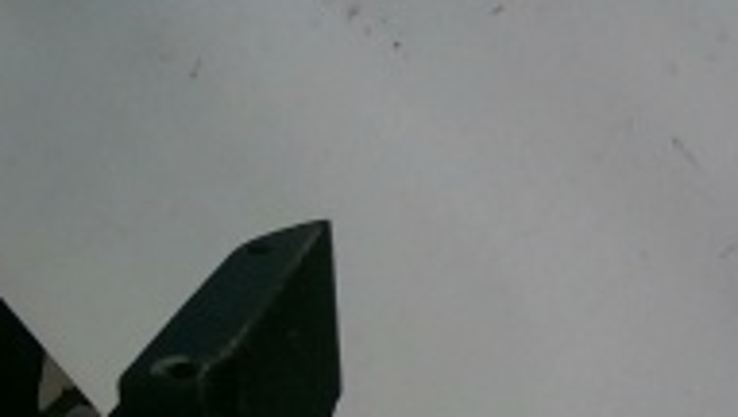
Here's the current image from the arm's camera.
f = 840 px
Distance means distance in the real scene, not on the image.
straight-line distance the spot at pixel (585, 25) to the spot at pixel (442, 125): 7 cm
straight-line distance the spot at pixel (612, 5) to the spot at pixel (426, 83): 8 cm
the spot at pixel (423, 395) z-depth: 32 cm
d(the spot at pixel (423, 395), the spot at pixel (423, 191)): 8 cm
the spot at pixel (612, 5) observed depth: 31 cm
distance from camera to the spot at pixel (585, 25): 31 cm
